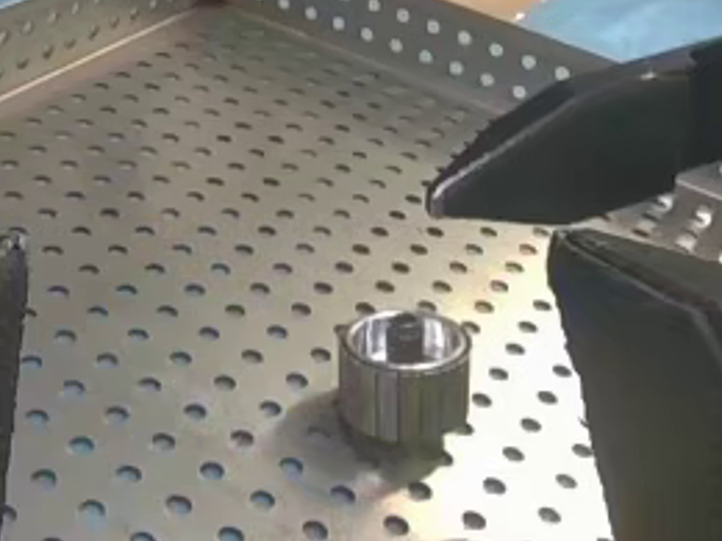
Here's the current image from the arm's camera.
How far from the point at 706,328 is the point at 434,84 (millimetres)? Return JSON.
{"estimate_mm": 399}
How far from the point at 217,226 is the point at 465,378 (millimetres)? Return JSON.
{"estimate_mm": 111}
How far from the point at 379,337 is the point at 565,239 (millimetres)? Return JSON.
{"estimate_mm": 189}
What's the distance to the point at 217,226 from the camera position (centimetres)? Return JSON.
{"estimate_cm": 36.3}
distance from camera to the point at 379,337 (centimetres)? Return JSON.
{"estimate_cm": 29.6}
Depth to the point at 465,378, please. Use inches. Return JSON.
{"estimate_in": 11.5}
